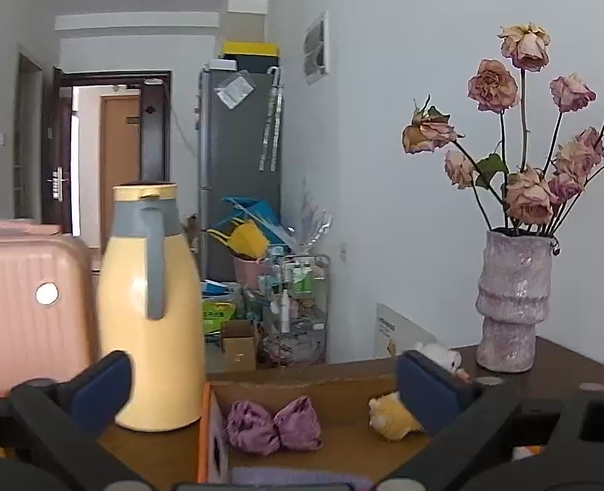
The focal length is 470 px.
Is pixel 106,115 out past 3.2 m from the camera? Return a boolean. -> True
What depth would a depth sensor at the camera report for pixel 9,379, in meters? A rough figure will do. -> 0.5 m
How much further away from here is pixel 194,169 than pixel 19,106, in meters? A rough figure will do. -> 1.3 m
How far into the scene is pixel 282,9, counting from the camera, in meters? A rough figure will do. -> 3.1 m
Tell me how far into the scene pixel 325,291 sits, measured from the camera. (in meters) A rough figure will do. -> 2.3 m
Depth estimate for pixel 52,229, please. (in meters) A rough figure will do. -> 0.6 m
